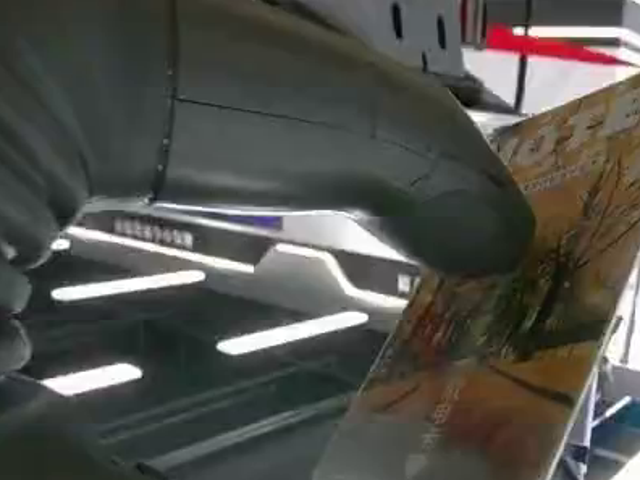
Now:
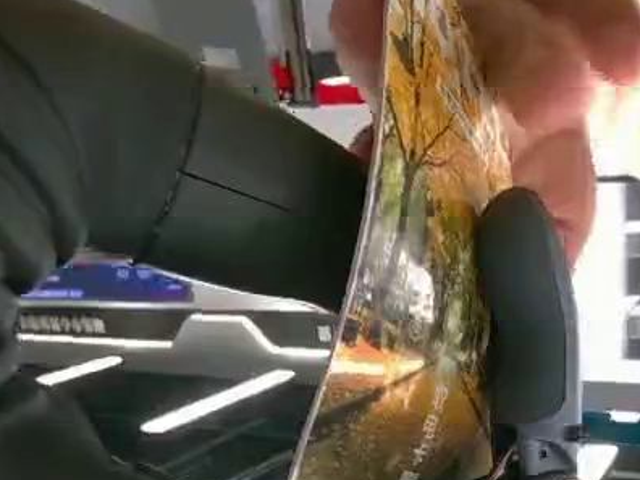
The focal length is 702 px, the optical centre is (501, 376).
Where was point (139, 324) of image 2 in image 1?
[226, 244]
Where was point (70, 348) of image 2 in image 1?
[157, 257]
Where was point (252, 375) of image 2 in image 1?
[327, 313]
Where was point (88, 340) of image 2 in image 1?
[175, 252]
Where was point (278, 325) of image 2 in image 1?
[359, 267]
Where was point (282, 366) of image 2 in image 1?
[357, 308]
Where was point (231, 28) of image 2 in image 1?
out of view
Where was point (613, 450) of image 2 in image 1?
out of view
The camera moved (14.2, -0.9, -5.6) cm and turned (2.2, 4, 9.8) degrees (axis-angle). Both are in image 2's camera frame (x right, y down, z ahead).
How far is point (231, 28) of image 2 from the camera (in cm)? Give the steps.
Same point in image 1: out of view, so can't triangulate
Estimated depth ≈ 103.5 cm
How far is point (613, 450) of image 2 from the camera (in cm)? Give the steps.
Same point in image 1: out of view, so can't triangulate
Estimated depth ≈ 360.8 cm
